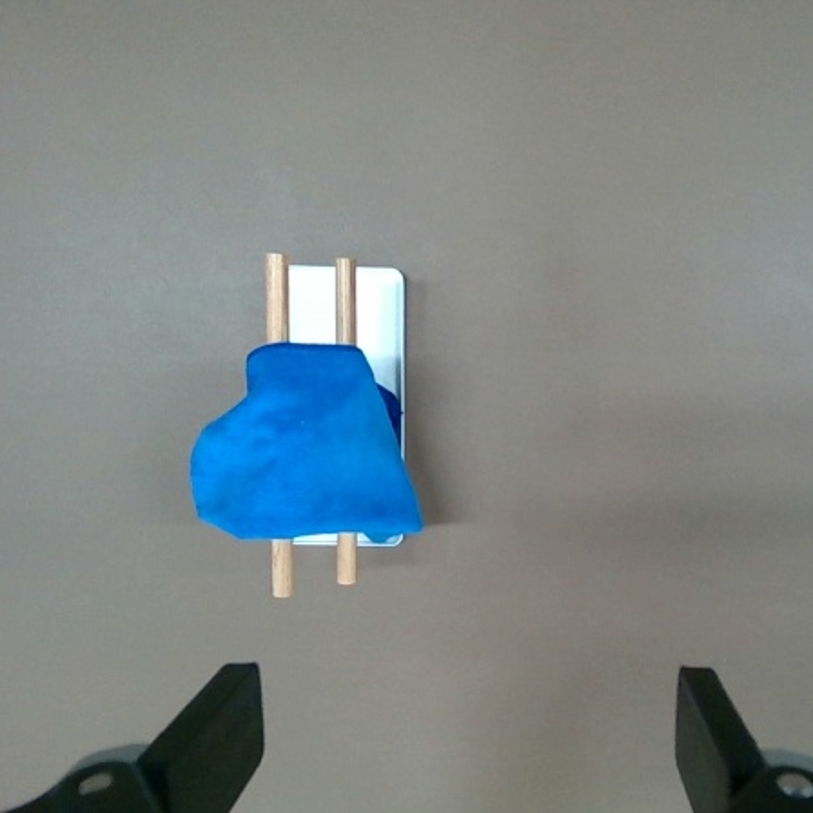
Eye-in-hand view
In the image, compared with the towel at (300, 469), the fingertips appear lower.
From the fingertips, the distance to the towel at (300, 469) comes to 34 cm.
